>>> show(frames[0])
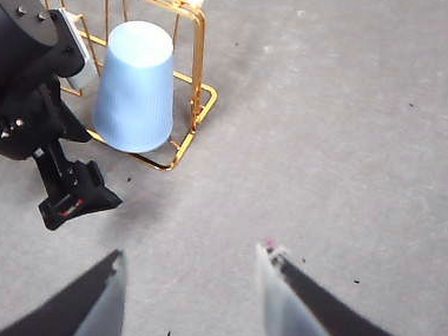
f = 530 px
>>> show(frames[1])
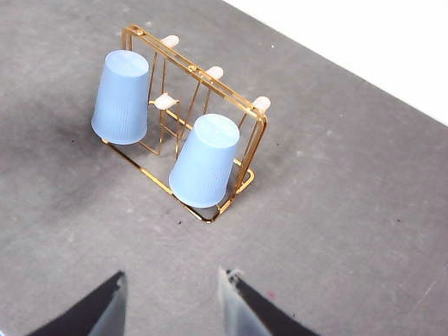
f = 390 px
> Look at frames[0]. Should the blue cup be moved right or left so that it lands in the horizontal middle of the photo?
Right
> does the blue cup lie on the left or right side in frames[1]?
Left
